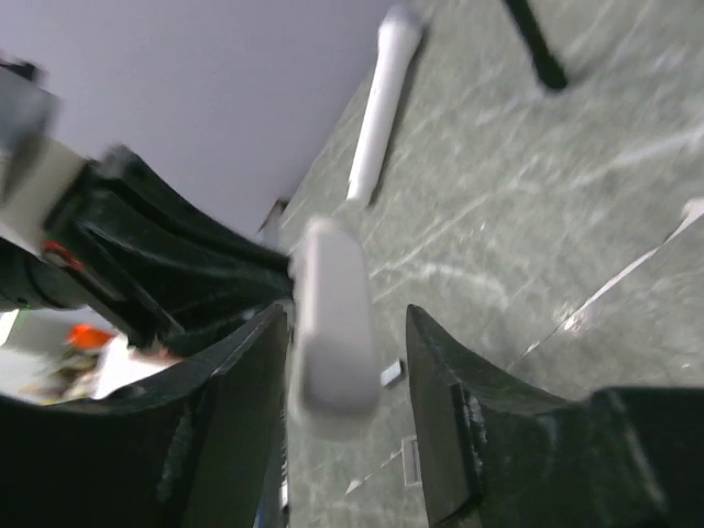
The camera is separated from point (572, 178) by 260 mm.
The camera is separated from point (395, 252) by 405 mm.
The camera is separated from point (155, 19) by 579 mm.
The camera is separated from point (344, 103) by 673 mm.
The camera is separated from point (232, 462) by 89 mm.
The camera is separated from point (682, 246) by 196 mm.
